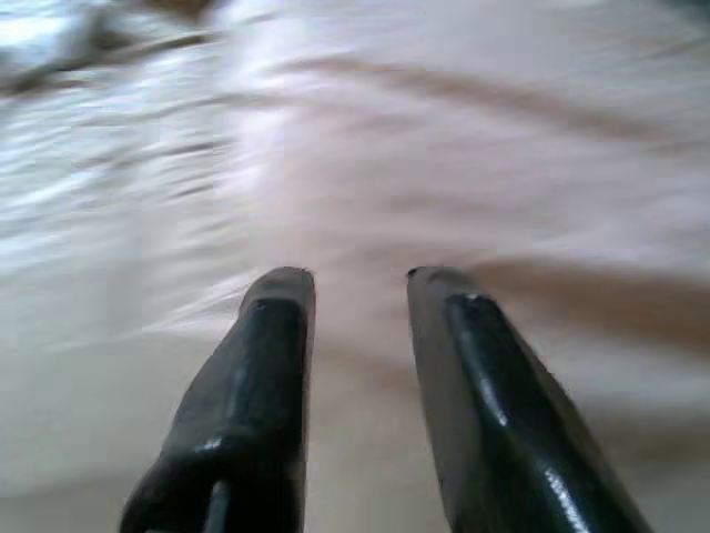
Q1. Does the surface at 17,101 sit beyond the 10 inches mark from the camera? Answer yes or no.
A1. yes

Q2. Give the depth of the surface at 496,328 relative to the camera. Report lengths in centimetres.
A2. 6.6 centimetres

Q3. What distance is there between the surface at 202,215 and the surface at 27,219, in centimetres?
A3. 13.9 centimetres

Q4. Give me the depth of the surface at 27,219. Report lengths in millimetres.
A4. 354 millimetres

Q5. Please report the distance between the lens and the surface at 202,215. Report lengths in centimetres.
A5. 35.8 centimetres

